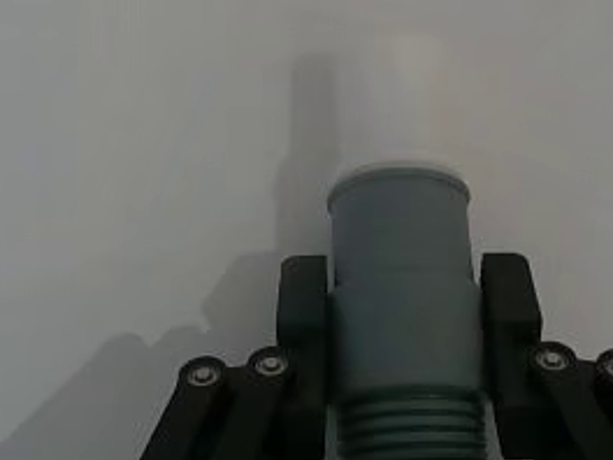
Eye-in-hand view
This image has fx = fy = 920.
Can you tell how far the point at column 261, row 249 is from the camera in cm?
18.0
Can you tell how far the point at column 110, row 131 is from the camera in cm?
18.2
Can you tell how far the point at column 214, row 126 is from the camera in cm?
18.5
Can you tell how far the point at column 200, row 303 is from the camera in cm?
17.5
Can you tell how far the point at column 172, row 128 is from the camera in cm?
18.4
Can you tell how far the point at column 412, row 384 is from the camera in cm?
15.2
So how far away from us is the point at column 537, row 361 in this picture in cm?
15.0
